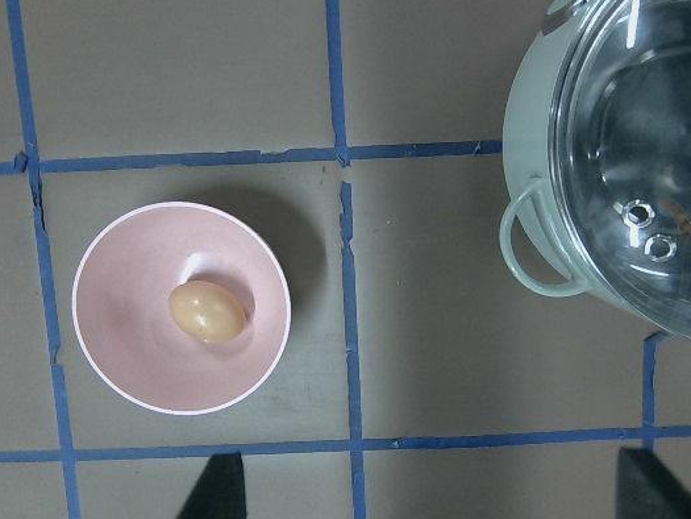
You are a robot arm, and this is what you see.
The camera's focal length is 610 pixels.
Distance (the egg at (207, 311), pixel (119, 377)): 7.5 cm
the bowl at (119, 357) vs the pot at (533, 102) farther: The bowl
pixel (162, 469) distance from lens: 52.0 cm
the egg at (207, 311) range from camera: 45.4 cm
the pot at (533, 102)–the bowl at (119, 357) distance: 33.7 cm
